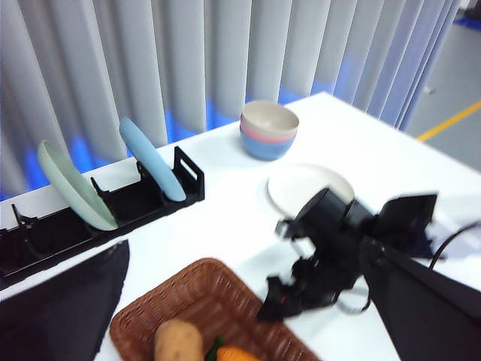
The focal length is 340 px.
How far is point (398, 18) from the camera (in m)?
1.291
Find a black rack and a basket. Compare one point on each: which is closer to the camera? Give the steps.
Black rack: pixel (143, 198), depth ≈ 74.7 cm
Basket: pixel (204, 294), depth ≈ 58.9 cm
Compare the depths: 58.9 < 74.7
Answer: basket
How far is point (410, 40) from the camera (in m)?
1.451
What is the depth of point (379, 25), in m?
1.295
